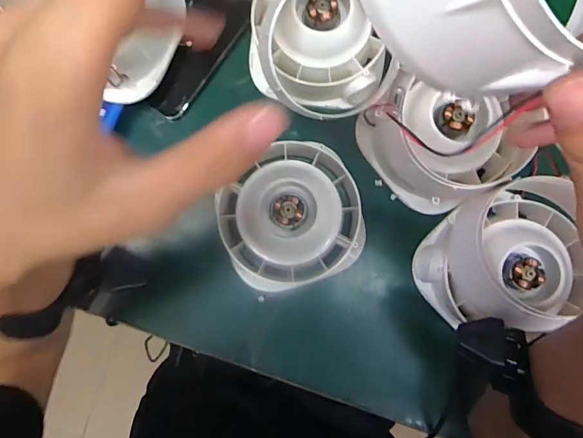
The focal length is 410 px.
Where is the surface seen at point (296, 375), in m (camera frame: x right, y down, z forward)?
(0.005, 0.154, 0.404)

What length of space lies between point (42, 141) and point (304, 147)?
0.274 meters

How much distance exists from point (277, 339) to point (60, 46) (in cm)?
34.6

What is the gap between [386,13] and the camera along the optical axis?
132 mm

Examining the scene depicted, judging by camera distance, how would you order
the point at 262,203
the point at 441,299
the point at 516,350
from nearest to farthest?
the point at 516,350, the point at 262,203, the point at 441,299

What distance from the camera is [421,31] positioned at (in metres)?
0.131

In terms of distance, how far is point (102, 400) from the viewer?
1143 millimetres

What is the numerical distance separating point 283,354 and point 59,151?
32.8cm

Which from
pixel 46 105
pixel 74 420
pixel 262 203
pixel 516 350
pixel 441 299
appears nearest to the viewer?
pixel 46 105

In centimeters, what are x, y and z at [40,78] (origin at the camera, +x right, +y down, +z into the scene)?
(-6.8, -3.8, 11.1)

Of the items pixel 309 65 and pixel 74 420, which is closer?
pixel 309 65

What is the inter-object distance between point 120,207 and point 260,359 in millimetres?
303

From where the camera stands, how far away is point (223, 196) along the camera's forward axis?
14.98 inches

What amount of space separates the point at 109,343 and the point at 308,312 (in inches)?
37.61

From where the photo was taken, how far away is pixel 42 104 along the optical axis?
0.379 feet

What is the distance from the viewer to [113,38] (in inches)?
4.42

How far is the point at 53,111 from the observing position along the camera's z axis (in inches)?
4.59

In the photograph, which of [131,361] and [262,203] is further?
[131,361]

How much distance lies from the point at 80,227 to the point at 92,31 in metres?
0.065

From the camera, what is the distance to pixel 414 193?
1.342ft

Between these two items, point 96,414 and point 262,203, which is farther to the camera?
point 96,414

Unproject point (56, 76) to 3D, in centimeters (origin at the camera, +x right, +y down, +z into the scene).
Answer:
(-6.4, -3.9, 11.1)

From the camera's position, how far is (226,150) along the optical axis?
132 millimetres
